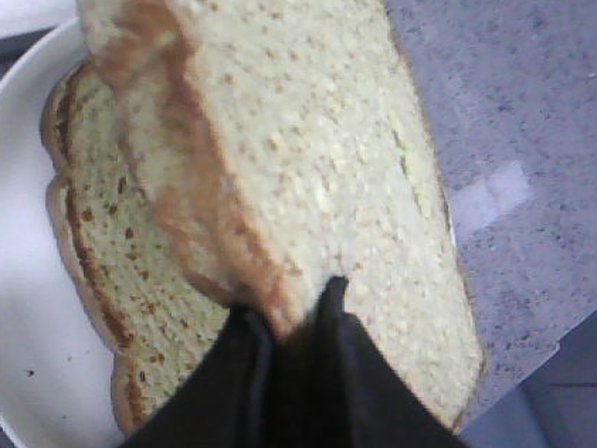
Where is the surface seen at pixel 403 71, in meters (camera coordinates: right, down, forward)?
(0.026, -0.038, 0.173)

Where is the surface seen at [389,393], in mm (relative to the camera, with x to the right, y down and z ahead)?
(12, 22, 91)

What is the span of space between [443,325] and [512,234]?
0.177 meters

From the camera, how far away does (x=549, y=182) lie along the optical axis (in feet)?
1.152

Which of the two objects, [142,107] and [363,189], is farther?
[363,189]

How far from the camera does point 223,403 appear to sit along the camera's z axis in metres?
0.086

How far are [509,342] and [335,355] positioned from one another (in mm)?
235

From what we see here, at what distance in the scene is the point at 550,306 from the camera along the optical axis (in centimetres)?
33.4

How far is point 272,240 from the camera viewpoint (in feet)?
0.363

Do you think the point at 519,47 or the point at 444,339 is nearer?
the point at 444,339

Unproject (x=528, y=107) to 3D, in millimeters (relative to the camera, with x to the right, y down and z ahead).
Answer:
(117, -60, 354)

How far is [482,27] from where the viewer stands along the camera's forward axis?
0.348 metres

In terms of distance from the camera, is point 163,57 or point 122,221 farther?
point 122,221

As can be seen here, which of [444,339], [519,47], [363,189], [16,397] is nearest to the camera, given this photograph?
[363,189]

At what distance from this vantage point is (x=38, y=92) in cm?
21.5

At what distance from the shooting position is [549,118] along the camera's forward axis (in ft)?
1.184

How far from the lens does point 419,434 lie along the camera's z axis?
0.268ft

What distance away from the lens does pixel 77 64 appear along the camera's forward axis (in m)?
0.218

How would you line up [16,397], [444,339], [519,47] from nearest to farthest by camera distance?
[444,339] → [16,397] → [519,47]

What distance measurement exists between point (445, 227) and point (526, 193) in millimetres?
177

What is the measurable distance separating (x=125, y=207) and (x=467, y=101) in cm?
20.9

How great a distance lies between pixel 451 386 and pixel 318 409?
7.1 cm
